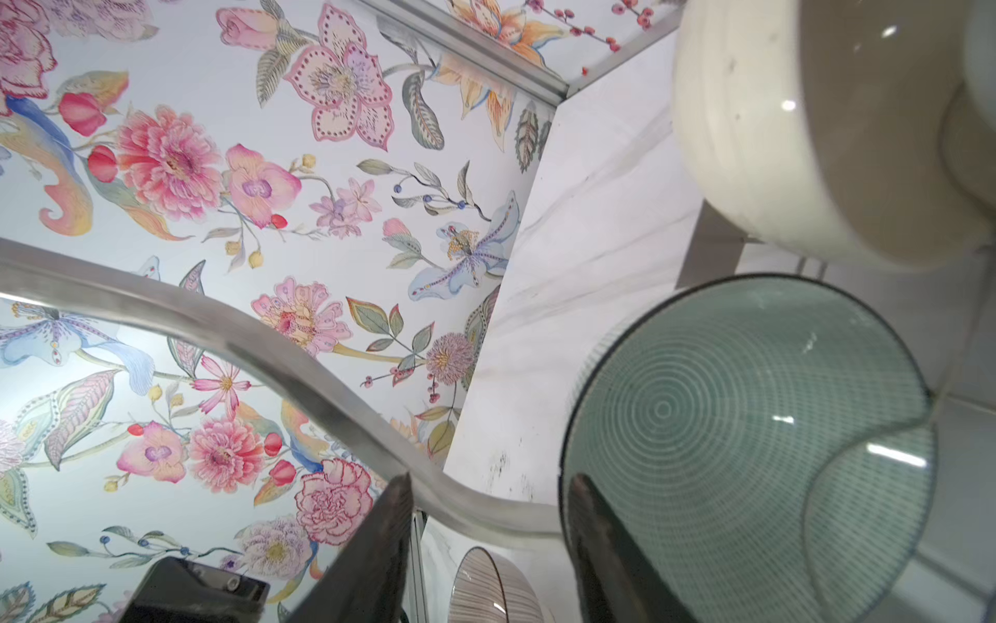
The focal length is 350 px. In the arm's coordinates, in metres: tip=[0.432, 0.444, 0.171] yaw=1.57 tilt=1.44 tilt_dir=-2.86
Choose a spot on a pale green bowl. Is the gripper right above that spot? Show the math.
Pale green bowl: pixel (755, 431)
Going straight down, the gripper lands at: (713, 531)
Gap right in the image ≈ 0.026 m
Gap up in the image ≈ 0.024 m
Image right, in the arm's axes = (cos(yaw), sin(yaw)) = (cos(1.57), sin(1.57)) = (0.001, 1.000)
Image up, in the arm's axes = (-sin(yaw), cos(yaw)) = (-1.000, 0.001)
Move = gap right × image right + gap up × image up = 0.026 × (0.001, 1.000) + 0.024 × (-1.000, 0.001) = (-0.024, 0.026) m
Target = tip + move = (0.432, 0.444) + (-0.024, 0.026) = (0.408, 0.470) m
Distance to move = √((-0.024)² + 0.026²) = 0.035 m
Lined up (within 0.02 m)? 0.035 ≥ 0.02, so no
